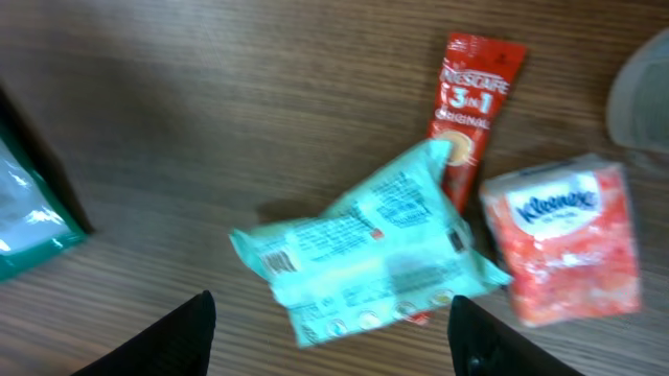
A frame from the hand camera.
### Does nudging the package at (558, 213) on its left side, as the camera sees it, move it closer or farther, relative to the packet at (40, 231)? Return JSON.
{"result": "farther"}

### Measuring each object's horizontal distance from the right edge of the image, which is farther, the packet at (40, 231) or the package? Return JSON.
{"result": "the packet"}

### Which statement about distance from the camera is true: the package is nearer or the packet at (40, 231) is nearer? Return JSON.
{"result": "the package is nearer"}

